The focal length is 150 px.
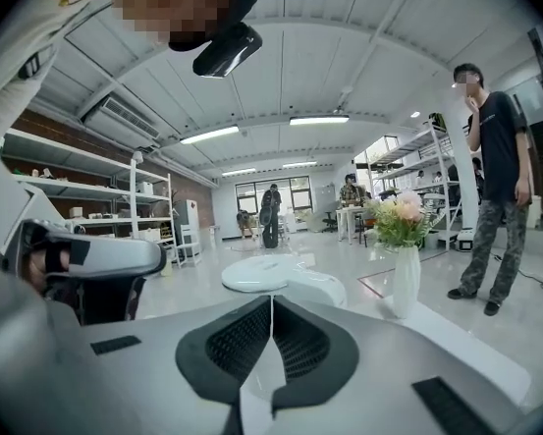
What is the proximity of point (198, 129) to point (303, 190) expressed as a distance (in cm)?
526.3

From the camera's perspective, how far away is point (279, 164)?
23.608 ft

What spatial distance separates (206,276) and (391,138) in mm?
11535

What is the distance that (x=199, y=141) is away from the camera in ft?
16.350

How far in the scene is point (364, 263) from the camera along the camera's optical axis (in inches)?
103.87

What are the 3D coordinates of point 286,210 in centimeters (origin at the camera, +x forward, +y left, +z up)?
(733.0, -72.7, 34.4)

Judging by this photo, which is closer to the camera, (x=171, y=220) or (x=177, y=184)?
(x=171, y=220)

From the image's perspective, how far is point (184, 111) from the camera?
3.274 metres

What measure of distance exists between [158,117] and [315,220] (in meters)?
7.682

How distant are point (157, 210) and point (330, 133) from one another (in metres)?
7.178

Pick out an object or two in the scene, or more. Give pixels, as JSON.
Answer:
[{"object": "white rounded vessel", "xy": [285, 276]}]

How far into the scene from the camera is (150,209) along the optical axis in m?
4.206

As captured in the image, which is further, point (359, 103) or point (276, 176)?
point (276, 176)

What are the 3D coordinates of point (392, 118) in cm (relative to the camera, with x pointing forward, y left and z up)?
(378.4, -421.0, 352.4)

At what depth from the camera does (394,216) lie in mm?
437

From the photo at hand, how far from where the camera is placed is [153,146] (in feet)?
12.643

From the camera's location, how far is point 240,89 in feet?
9.756
